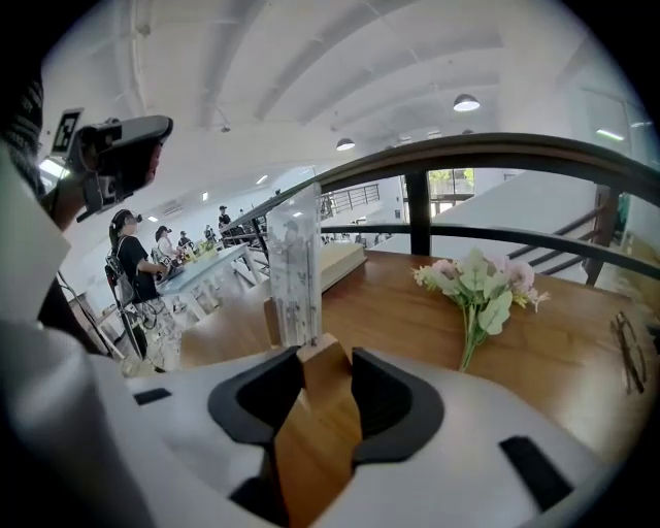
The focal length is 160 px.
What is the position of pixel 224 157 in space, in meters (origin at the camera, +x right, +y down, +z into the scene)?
(-2.648, -2.789, 2.967)

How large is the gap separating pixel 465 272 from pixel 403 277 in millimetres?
136

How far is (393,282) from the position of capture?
1.034ft

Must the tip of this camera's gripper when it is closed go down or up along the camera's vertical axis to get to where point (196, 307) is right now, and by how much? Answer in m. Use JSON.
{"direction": "down", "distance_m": 0.217}

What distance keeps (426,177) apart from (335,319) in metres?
0.407

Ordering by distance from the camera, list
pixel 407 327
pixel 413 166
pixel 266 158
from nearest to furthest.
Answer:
pixel 407 327
pixel 413 166
pixel 266 158

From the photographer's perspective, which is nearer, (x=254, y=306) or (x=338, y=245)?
(x=254, y=306)

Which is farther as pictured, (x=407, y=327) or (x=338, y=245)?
(x=338, y=245)

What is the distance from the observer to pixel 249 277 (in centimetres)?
237.8

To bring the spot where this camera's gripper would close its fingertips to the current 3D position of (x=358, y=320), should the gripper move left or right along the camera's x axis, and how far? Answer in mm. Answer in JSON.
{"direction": "right", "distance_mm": 54}

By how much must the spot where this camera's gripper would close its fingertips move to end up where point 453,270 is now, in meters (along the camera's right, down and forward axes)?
(0.213, -0.049, 0.114)

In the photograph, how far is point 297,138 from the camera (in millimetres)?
3928

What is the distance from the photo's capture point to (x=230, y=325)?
32.8 cm

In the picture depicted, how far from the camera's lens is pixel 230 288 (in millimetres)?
2472

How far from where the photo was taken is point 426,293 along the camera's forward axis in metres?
0.256

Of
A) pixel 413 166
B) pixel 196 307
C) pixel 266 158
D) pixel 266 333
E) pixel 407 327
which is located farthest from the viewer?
pixel 266 158

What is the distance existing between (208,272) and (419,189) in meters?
1.289

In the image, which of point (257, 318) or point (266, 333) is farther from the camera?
point (257, 318)

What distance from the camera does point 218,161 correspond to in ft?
9.546

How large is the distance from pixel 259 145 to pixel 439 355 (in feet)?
16.932

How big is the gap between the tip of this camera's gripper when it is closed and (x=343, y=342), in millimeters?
130

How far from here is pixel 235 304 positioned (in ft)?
1.347

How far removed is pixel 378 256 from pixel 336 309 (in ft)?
0.743

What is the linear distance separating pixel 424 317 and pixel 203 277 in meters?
1.255

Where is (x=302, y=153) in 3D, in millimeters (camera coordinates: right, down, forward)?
(-853, -3600, 4176)

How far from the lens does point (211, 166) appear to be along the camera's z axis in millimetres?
2865

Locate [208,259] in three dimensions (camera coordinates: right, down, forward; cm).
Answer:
(-113.8, -8.5, 124.8)
